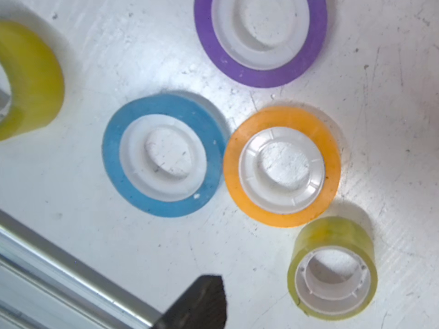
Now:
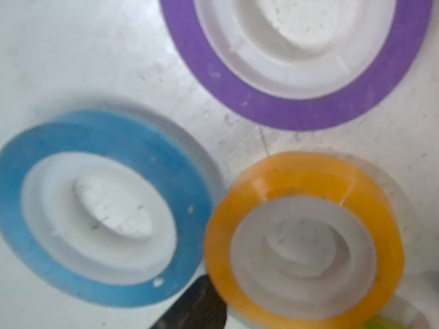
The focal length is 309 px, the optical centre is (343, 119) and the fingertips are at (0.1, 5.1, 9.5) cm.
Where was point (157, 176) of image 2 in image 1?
[196, 124]
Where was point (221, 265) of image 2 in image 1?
[233, 179]
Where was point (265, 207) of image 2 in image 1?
[256, 137]
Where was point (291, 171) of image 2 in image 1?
[269, 115]
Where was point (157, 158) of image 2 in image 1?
[196, 112]
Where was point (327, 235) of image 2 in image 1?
[296, 158]
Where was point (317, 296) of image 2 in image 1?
[294, 200]
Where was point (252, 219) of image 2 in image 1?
[250, 146]
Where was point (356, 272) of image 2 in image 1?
[314, 179]
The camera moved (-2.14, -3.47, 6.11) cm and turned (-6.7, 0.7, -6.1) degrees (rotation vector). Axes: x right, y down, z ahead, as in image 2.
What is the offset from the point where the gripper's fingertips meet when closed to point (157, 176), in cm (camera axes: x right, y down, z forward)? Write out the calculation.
Match in image 1: (196, 124)
Lens distortion: small
Corrected for the turn = (196, 124) rotated by (6.7, -0.7, 6.1) degrees = (192, 72)
Disparity in y = 72 - 176 = -104 px
Pixels from centre = 72 - 119 = -47 px
Depth = (focal length * move down - pixels from centre * move ahead) / disparity = (309 * (-3.47) - (-47) * 6.11) / (-104) = (-1072.23 - (-287.17)) / (-104) = -785.06 / (-104) = 7.5 cm
Right of the camera = (x - centre x) * depth / focal length = (157 - 343) * 7.5 / 309 = -4.5 cm
Down from the camera = (y - centre y) * depth / focal length = (176 - 119) * 7.5 / 309 = 1.4 cm
From the fingertips = (right, down, depth) - fingertips = (-4.5, 1.4, 7.5) - (0.1, 5.1, 9.5) = (-4.6, -3.7, -2.0) cm
Between the fingers? no
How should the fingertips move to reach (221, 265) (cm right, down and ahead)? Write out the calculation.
Match in image 1: (233, 179)
Lens distortion: small
Corrected for the turn = (233, 179) rotated by (6.7, -0.7, 6.1) degrees = (226, 130)
Disparity in y = 130 - 265 = -135 px
Pixels from centre = 130 - 119 = 11 px
Depth = (focal length * move down - pixels from centre * move ahead) / disparity = (309 * (-3.47) - 11 * 6.11) / (-135) = (-1072.23 - 67.21) / (-135) = -1139.44 / (-135) = 8.4 cm
Right of the camera: about -3.3 cm
Down from the camera: about 3.7 cm
From the fingertips = (right, down, depth) - fingertips = (-3.3, 3.7, 8.4) - (0.1, 5.1, 9.5) = (-3.4, -1.4, -1.1) cm
Between the fingers? maybe
